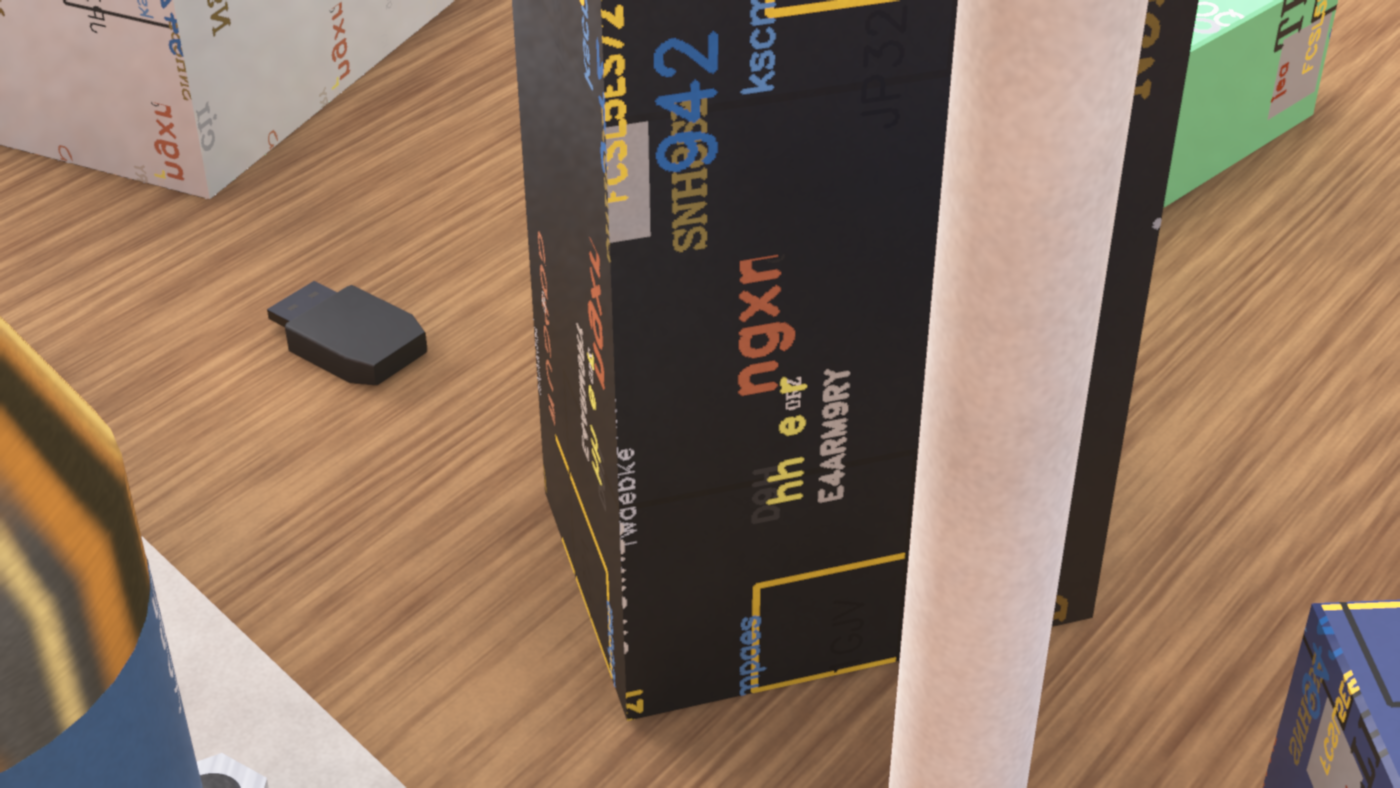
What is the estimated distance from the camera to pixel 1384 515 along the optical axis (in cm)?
37.1

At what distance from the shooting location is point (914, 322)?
0.29m

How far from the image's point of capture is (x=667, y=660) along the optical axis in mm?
322

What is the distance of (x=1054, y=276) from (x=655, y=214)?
13.2 centimetres

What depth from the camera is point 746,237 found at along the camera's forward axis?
27.4 cm

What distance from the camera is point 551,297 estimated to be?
0.33 metres

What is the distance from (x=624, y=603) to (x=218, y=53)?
0.21m

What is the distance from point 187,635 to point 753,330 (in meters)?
0.12

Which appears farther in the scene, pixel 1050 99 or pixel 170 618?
pixel 170 618

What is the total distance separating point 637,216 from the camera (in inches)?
10.50

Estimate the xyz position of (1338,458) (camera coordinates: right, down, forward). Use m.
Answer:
(0.129, 0.013, 0.385)

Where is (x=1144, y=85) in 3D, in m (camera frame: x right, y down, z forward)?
(0.065, -0.045, 0.279)

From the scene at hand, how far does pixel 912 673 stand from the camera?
17.0 cm

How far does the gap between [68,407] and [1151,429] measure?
255 mm

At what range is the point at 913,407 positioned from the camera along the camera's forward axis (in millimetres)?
303

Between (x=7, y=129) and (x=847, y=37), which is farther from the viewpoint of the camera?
(x=7, y=129)
